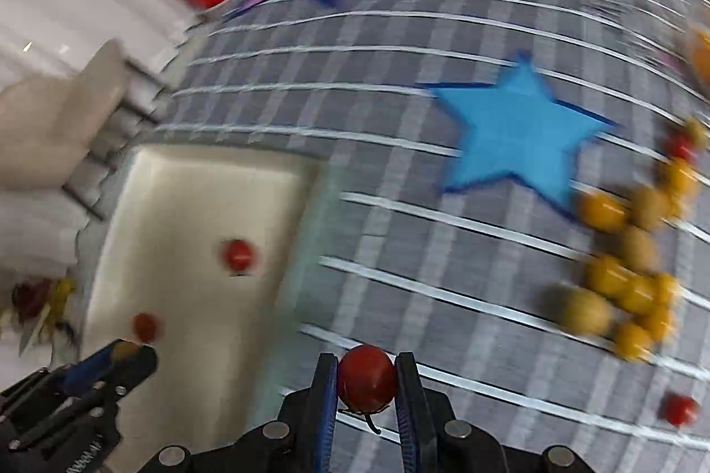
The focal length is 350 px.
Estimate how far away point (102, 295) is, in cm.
25.2
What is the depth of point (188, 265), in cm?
23.8
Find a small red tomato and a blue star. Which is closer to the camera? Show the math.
Small red tomato: pixel (367, 374), depth ≈ 10.5 cm
Blue star: pixel (526, 137), depth ≈ 18.4 cm
Compare the depths: 10.5 < 18.4
Answer: small red tomato
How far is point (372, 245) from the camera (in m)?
0.202
